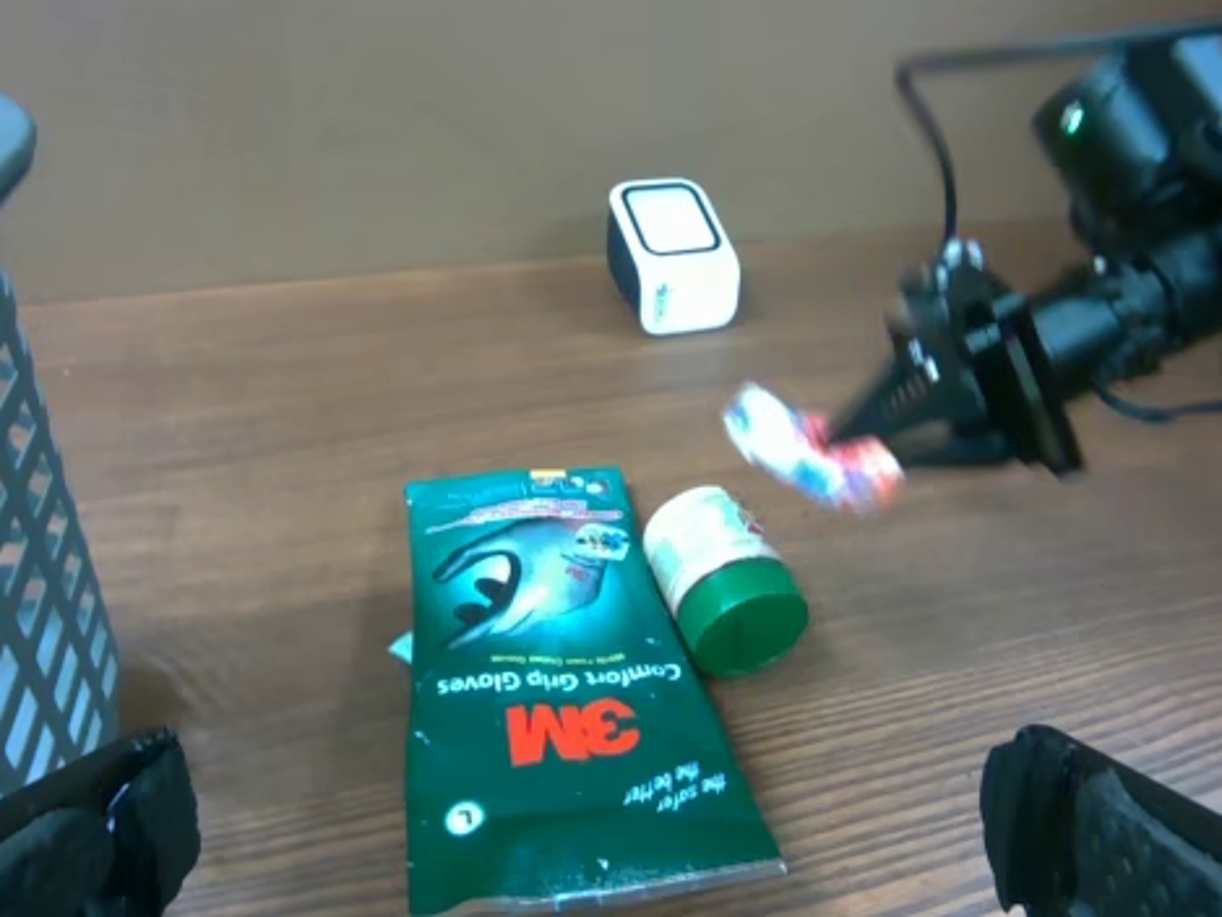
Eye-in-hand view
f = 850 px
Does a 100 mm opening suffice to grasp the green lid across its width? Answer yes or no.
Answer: yes
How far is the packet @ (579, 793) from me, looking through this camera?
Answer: 340 mm
